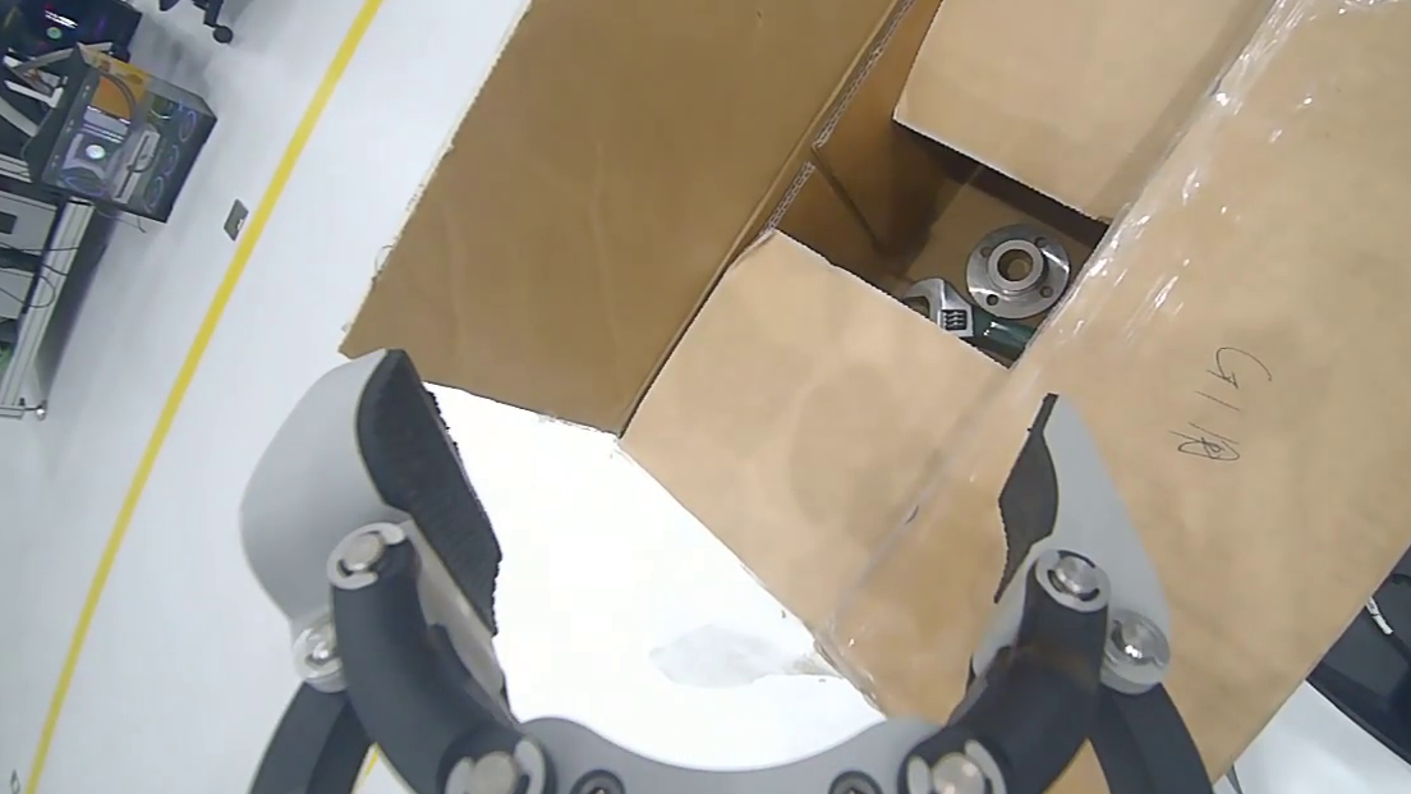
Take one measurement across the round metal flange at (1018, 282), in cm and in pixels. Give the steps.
Real size ≈ 5.3 cm
Edges: (1018, 225), (1018, 319)
Size in pixels = 319 - 225 = 94 px
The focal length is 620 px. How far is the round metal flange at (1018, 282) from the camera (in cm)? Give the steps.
Depth = focal length * real size / size in pixels = 620 * 5.3 / 94 = 35.0 cm
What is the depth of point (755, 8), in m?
0.227
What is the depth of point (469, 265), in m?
0.224
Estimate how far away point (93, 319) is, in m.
2.281
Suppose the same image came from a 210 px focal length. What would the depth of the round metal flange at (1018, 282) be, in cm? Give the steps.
Depth = focal length * real size / size in pixels = 210 * 5.3 / 94 = 11.8 cm
